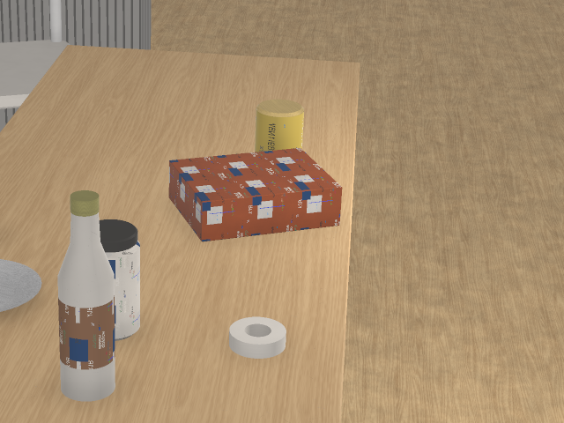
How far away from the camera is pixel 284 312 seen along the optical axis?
165.9 centimetres

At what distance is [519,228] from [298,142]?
64.13 inches

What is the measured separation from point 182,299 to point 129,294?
0.137m

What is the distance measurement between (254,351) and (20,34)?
85.09 inches

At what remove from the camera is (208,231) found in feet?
6.023

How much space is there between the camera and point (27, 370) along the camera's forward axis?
1504 millimetres

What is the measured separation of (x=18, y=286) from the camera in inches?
66.01

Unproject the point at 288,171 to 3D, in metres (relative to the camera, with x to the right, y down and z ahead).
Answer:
(0.010, -0.058, 1.931)

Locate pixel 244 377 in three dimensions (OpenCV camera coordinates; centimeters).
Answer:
(-4.3, 18.9, 151.0)

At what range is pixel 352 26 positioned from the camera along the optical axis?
5308 mm

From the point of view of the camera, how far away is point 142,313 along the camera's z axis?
1.641 m

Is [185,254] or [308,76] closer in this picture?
[185,254]

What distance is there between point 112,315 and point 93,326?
2.6cm

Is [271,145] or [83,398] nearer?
[83,398]

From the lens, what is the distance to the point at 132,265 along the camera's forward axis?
154.3 centimetres

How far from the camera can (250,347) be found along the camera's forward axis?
5.072 feet

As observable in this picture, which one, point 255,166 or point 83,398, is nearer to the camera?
point 83,398

